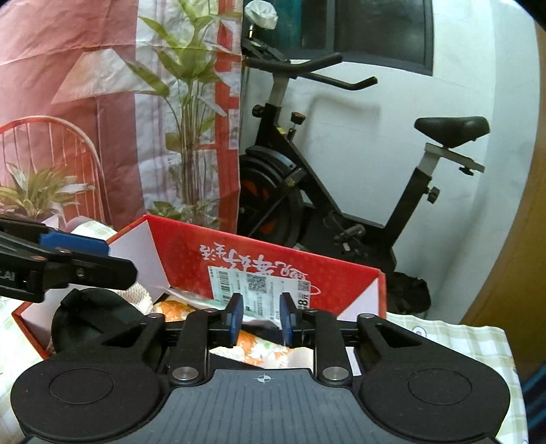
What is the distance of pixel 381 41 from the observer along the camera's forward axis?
80.9 cm

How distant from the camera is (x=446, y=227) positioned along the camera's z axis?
2.854 ft

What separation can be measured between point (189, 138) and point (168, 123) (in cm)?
9.3

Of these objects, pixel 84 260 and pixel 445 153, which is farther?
pixel 445 153

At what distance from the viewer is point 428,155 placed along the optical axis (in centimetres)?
60.6

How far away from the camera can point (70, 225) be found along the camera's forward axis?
0.512 metres

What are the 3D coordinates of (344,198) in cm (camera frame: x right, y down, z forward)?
(38.5, -18.2, 111.9)

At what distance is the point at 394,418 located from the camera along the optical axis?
0.126ft

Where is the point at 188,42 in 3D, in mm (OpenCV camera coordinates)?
(-211, -568, 555)

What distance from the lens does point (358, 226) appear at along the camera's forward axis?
695 mm

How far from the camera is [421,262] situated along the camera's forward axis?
100.2 centimetres

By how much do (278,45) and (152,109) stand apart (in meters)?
0.973

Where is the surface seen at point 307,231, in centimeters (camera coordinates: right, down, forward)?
(19.1, -3.1, 102.5)

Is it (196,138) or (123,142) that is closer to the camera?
(123,142)

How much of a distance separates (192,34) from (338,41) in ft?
2.553

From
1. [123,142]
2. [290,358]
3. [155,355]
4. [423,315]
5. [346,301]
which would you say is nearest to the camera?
[155,355]

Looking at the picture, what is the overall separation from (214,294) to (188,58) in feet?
2.190

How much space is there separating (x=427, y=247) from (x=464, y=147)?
18.57 inches

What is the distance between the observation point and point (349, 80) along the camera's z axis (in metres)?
0.891

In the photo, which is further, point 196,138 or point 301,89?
point 301,89

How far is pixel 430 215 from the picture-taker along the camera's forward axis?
90.1cm

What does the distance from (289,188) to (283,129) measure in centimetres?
23.1

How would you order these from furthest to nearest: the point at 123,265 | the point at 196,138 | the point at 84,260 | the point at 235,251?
the point at 196,138 → the point at 235,251 → the point at 123,265 → the point at 84,260
